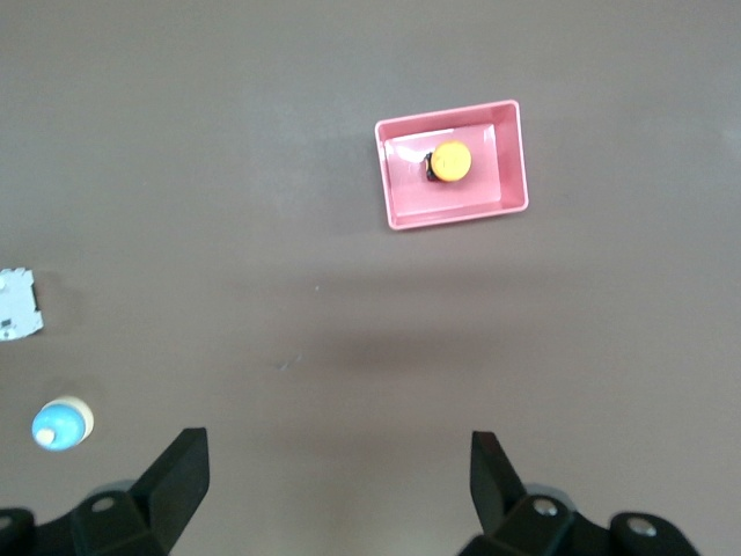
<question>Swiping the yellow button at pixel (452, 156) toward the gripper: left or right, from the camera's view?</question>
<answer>left</answer>
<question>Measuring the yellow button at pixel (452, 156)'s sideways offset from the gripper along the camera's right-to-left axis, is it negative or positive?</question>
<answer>negative</answer>
